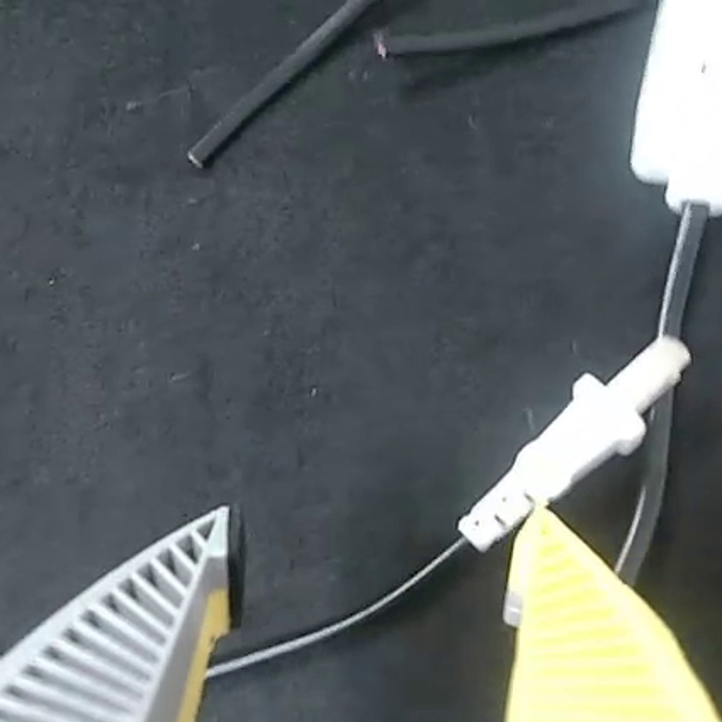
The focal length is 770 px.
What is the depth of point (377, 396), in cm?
17.1
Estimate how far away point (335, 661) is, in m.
0.158
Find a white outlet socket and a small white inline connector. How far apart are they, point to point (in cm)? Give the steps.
White outlet socket: pixel (717, 85), depth ≈ 15.7 cm
Small white inline connector: pixel (576, 445), depth ≈ 14.9 cm
Gap in the image plane ≈ 7.9 cm
Depth gap = 15.7 - 14.9 = 0.8 cm
Distance = sqrt(gap in the image plane^2 + depth gap^2) = sqrt(7.9^2 + 0.8^2) = 7.9 cm
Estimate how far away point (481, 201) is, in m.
0.179
